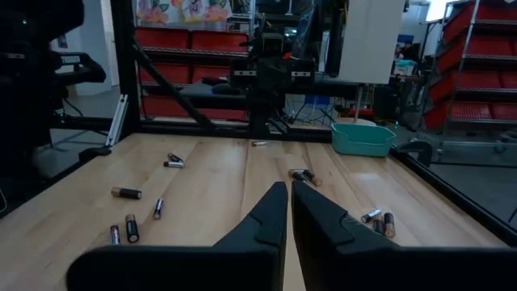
the small battery located at (132, 227) side-to-side offset relative to the gripper:
Left: 18 cm.
horizontal and vertical fingertip correction for the dark battery located at (388, 217):
Right: 18 cm and down: 18 cm.
tool tip to the dark battery located at (388, 217) along axis:
24 cm.
forward distance from fingertips along the tool axis to the small battery located at (132, 227):
19 cm.
wrist frame vert delta from the tool axis to the small battery located at (132, 227):
Down: 16 cm.
